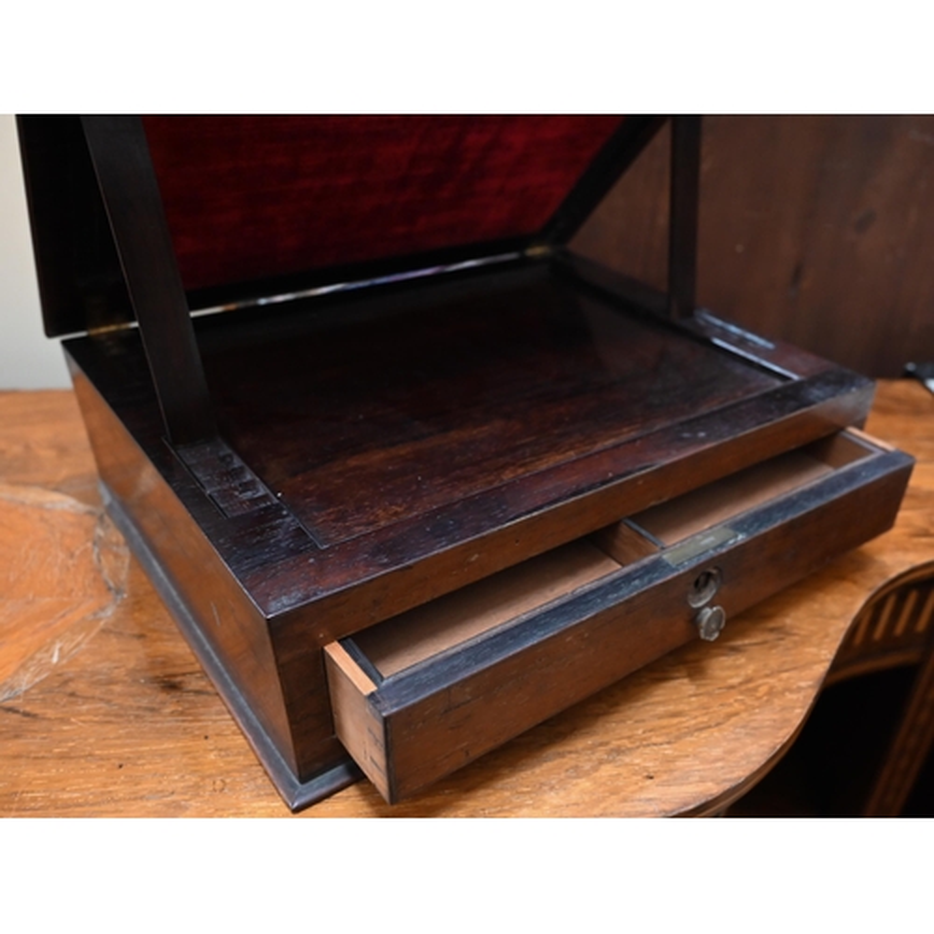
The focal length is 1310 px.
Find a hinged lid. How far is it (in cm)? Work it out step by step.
Location: (316, 200)
Edge pixels: (36, 228), (630, 161)
Apparent span = √((630 − 36)² + (228 − 161)²) = 598 px
Actual span ≈ 34.8 cm
Depth = focal length × actual span / apparent span = 1310 × 34.8 / 598 = 76.2 cm
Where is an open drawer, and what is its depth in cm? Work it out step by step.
Location: (594, 611)
Edge pixels: (342, 735), (908, 460)
Apparent span = √((908 − 342)² + (735 − 460)²) = 629 px
Actual span ≈ 29.4 cm
Depth = focal length × actual span / apparent span = 1310 × 29.4 / 629 = 61.2 cm
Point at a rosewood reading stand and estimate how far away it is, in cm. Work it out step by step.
Location: (423, 424)
Edge pixels: (34, 238), (804, 574)
Apparent span = √((804 − 34)² + (574 − 238)²) = 840 px
Actual span ≈ 43.2 cm
Depth = focal length × actual span / apparent span = 1310 × 43.2 / 840 = 67.4 cm
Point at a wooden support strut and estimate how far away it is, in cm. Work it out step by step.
Location: (152, 273)
Edge pixels: (107, 116), (193, 441)
Apparent span = √((193 − 107)² + (441 − 116)²) = 336 px
Actual span ≈ 15.5 cm
Depth = focal length × actual span / apparent span = 1310 × 15.5 / 336 = 60.4 cm
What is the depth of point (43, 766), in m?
0.61
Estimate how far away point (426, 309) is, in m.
0.82
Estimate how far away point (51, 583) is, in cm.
72.2
